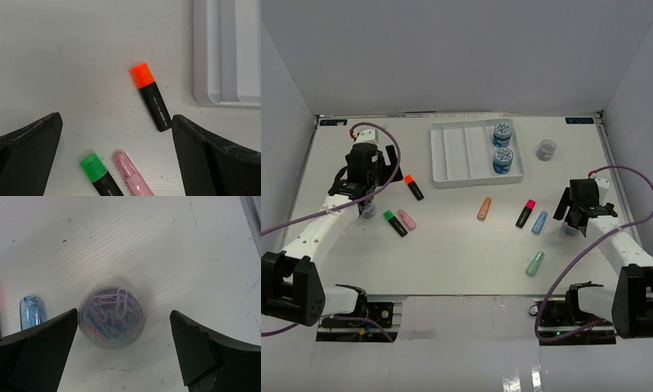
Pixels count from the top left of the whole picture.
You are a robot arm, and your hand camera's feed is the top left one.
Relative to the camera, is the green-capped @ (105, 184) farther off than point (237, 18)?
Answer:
No
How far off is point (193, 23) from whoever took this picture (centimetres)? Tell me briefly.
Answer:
Relative to the camera, point (193, 23) sits at a depth of 33.8 centimetres.
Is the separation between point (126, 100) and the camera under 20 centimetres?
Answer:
No
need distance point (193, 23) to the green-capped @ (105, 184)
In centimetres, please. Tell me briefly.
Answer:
Point (193, 23) and the green-capped @ (105, 184) are 28.5 centimetres apart.
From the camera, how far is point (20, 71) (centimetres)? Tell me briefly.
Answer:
From the lens, point (20, 71) is about 28.1 centimetres away.
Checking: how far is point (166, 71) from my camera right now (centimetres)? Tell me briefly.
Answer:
The distance from the camera to point (166, 71) is 32.2 centimetres.
